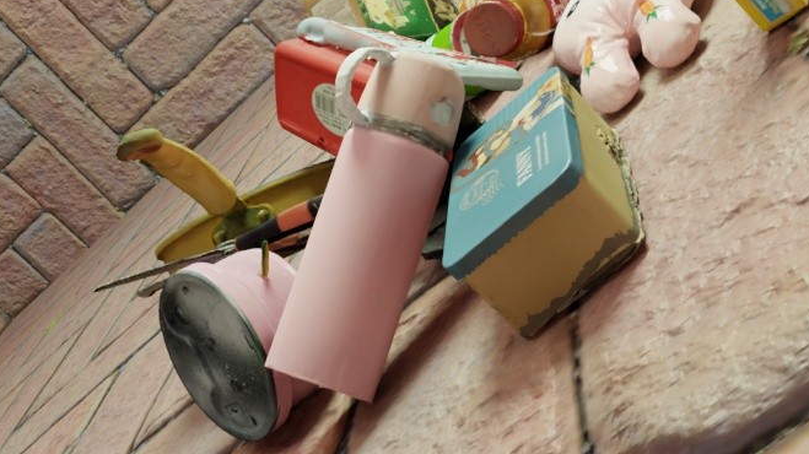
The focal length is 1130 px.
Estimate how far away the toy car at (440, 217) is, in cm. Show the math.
Edge pixels: (475, 105), (430, 259)
Actual size across the view ≈ 11.1 cm
Apparent size = sqrt((475 - 430)^2 + (259 - 105)^2) = 160 px
Distance = focal length * actual size / apparent size = 1130 * 11.1 / 160 = 78.4 cm
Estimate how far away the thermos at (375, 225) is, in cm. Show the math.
Edge pixels: (411, 52), (326, 388)
Actual size across the view ≈ 20.1 cm
Apparent size = sqrt((411 - 326)^2 + (388 - 52)^2) = 347 px
Distance = focal length * actual size / apparent size = 1130 * 20.1 / 347 = 65.5 cm
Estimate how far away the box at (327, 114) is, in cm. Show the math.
Edge pixels: (285, 40), (516, 89)
Actual size across the view ≈ 17.0 cm
Apparent size = sqrt((516 - 285)^2 + (89 - 40)^2) = 236 px
Distance = focal length * actual size / apparent size = 1130 * 17.0 / 236 = 81.4 cm
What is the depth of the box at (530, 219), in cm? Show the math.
Edge pixels: (446, 272), (614, 130)
Actual size across the view ≈ 11.7 cm
Apparent size = sqrt((614 - 446)^2 + (272 - 130)^2) = 220 px
Distance = focal length * actual size / apparent size = 1130 * 11.7 / 220 = 60.1 cm
